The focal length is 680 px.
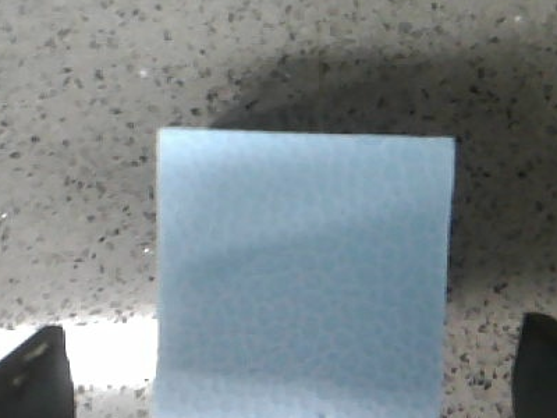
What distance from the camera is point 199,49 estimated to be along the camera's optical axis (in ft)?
0.643

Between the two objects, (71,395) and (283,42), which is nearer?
(71,395)

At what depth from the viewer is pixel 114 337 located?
0.672 feet

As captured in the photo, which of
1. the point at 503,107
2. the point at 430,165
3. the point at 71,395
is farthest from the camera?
the point at 503,107

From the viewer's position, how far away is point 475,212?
0.198 metres

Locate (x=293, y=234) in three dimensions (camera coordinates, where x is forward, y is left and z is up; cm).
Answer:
(13.9, -0.3, -0.5)

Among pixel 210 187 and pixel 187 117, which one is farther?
pixel 187 117

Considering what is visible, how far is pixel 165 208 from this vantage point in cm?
14.0

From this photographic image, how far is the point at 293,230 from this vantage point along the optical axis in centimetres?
13.9

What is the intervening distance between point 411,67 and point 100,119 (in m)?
0.091

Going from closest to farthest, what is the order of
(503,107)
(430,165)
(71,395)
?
(71,395) < (430,165) < (503,107)

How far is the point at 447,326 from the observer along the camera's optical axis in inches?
7.93

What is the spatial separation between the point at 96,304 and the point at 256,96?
0.252ft

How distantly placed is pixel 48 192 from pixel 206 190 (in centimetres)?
8.1

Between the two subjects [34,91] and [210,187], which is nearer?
[210,187]

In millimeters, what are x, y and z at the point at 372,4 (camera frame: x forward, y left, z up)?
(193, -27, 58)

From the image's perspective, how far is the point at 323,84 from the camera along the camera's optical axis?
19.6 cm

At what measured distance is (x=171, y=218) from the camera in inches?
5.51

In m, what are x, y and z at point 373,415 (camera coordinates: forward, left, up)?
(0.143, -0.020, -0.042)

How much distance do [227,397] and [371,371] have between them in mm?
30

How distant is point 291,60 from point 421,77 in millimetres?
37

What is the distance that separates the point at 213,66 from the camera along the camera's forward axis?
19.6 cm

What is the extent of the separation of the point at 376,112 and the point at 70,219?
3.71 inches
